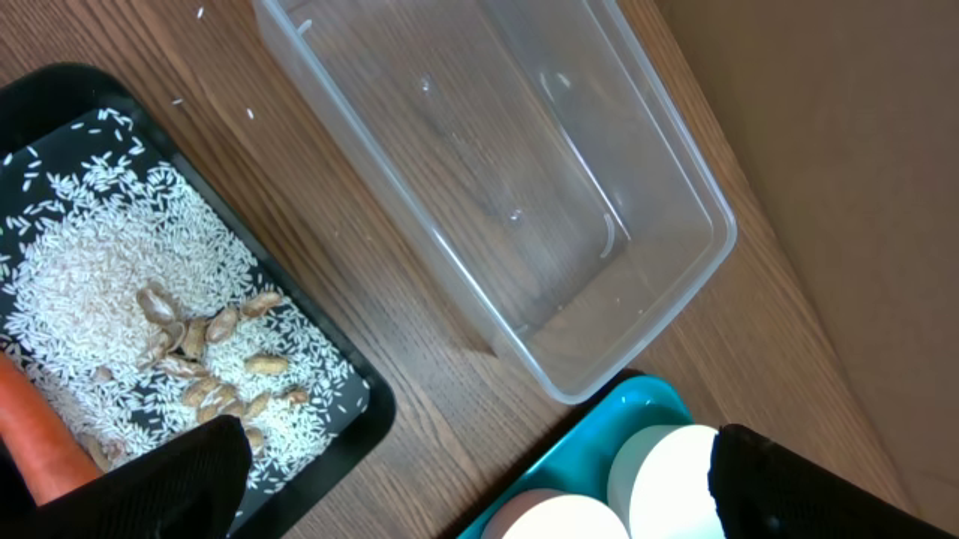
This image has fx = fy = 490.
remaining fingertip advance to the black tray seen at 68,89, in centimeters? Approximately 20.5cm.
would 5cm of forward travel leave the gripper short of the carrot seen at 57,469 yep
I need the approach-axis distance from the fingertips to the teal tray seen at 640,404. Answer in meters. Something like 0.257m.
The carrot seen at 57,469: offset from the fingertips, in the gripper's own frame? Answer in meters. You'd move 0.220m to the left, 0.131m down and 0.108m forward.
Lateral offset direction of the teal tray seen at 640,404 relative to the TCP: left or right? Confirmed: right.
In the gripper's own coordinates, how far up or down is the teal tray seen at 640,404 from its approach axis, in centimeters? It's 21.8cm down in the gripper's frame.
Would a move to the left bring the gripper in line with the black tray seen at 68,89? yep
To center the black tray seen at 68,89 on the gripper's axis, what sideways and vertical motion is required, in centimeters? It's 22.3cm to the left and 4.6cm up.
